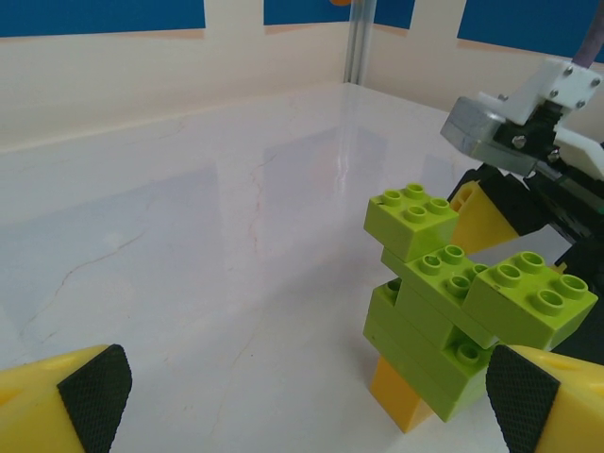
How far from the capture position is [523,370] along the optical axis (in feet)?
0.261

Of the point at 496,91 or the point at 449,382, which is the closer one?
the point at 449,382

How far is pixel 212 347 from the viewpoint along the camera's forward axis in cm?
24.8

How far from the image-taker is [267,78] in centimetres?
76.0

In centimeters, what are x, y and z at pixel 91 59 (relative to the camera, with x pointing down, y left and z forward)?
(-24.2, 30.8, 53.5)

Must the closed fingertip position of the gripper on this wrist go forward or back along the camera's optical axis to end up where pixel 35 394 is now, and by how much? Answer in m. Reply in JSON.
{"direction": "back", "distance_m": 0.028}

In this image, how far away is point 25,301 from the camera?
0.892 feet

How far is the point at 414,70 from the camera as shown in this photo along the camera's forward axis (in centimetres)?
81.4

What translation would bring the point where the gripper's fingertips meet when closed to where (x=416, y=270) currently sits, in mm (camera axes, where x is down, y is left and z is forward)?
(-15, -51, 76)

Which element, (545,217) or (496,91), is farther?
(496,91)

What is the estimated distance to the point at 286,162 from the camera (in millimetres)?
486

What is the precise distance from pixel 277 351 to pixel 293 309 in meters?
0.039

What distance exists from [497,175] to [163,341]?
0.252m

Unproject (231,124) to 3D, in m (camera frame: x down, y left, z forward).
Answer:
(-0.164, 0.114, 0.597)

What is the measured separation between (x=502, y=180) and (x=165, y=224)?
0.292m

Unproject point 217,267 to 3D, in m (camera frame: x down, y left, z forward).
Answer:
(0.035, 0.072, 0.314)

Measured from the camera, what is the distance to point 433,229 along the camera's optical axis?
16.9 cm

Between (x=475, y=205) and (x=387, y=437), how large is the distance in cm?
16.1

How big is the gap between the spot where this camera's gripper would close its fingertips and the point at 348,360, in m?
0.165

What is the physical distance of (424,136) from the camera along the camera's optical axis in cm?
59.8

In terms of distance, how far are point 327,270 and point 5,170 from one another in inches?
15.84

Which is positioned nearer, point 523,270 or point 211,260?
point 523,270

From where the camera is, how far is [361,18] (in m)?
0.849

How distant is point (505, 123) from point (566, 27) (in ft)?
1.998

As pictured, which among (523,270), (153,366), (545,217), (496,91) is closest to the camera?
(523,270)

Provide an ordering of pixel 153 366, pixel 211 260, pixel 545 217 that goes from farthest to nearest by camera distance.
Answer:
pixel 211 260
pixel 545 217
pixel 153 366

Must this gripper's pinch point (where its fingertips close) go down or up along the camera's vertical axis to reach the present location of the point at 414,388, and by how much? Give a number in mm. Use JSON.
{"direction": "down", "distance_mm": 48}
